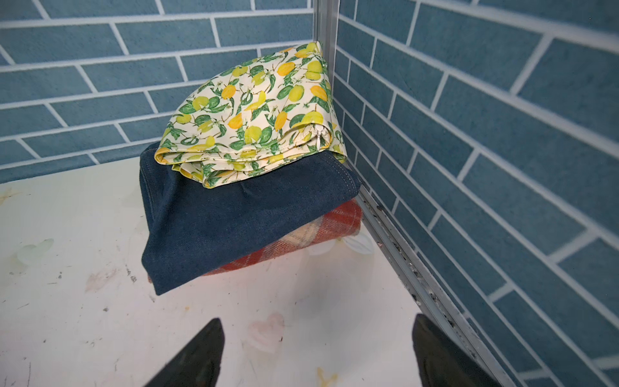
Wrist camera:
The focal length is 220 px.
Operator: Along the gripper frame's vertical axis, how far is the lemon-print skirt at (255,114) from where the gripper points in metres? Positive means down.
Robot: -0.06
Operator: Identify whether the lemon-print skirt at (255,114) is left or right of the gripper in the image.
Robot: left
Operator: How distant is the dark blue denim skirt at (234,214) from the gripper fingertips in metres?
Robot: 0.15
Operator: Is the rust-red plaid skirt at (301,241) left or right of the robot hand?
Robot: left
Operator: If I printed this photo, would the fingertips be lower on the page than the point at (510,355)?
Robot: no
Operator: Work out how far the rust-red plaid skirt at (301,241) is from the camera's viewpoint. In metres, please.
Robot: 0.25
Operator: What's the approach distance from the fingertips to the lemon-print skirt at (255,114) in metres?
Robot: 0.23
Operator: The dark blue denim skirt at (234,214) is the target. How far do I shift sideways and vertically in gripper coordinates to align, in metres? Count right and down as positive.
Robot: (-0.08, 0.02)
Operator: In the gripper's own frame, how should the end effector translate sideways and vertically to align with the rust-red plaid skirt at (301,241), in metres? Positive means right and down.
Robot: (-0.01, 0.06)
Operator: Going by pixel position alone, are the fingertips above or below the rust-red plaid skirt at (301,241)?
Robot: below
